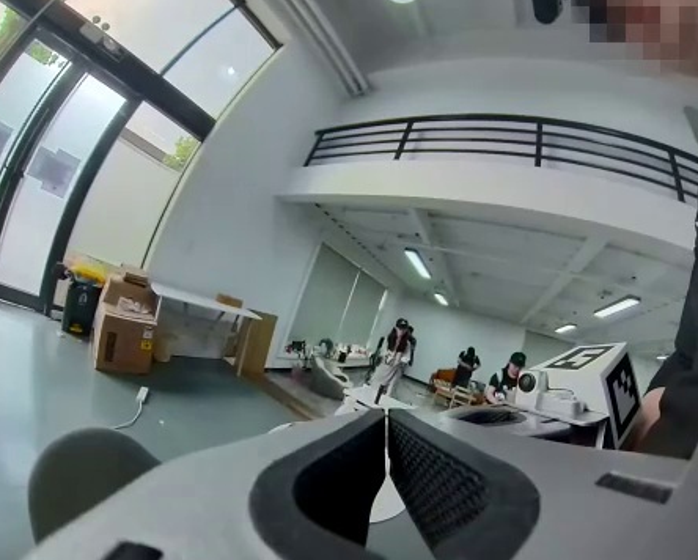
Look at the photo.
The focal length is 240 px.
[INFO] the black balcony railing at (x=510, y=140) to the point at (x=425, y=136) straight line (m): 0.99
